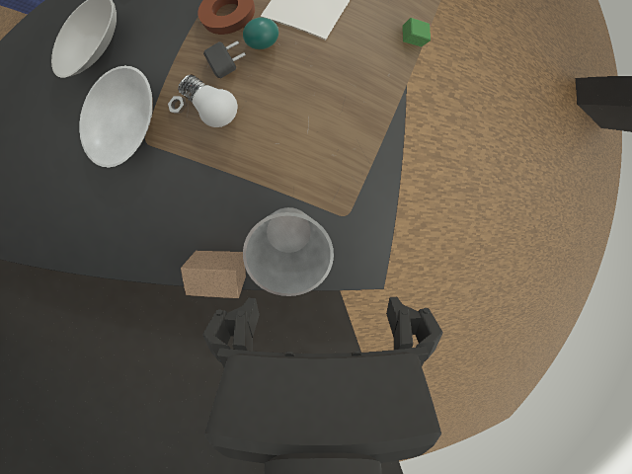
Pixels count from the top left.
**More than 10cm between the camera and the block at (416, 32)? True or false?**
true

**Which lies at a shorter distance from the camera: the box at (214, 274) or the cup at (287, 253)?**
the box

**Check if the nut at (174, 102) is closer to camera than the ball at (261, 33). True or false?**
false

**How far is the box at (214, 274) from the bulb at (209, 101)? I need it in cm.**
18.1cm

**How far back from the lens is the bulb at (209, 101)? I need it in cm.**
20.3cm

**What distance separates the plug at (221, 58) from the camera? I need it in cm.**
20.4cm

**How far is pixel (508, 118) from me, looking through this camera? I need it in cm.**
113.3cm

**For this image, determine the depth of the bowl at (116, 116). I need it in cm.**
21.9cm

